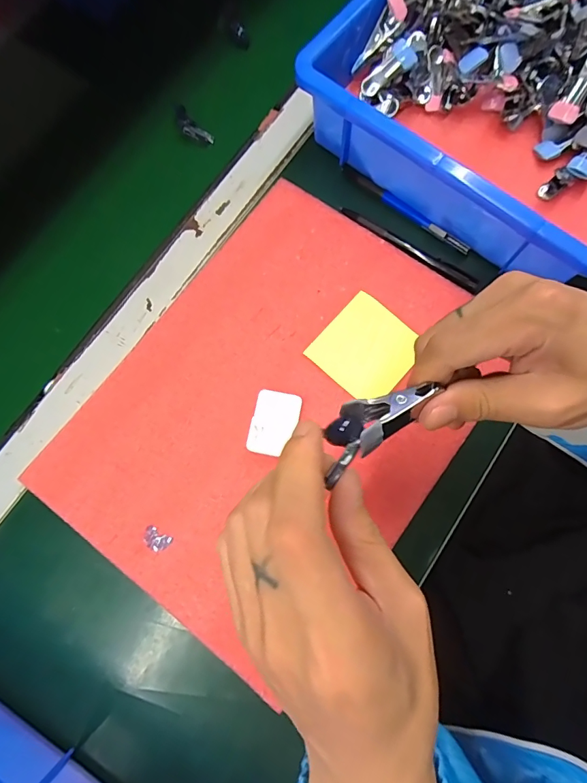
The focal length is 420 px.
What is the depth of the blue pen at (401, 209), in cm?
38.5
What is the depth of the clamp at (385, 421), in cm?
19.8
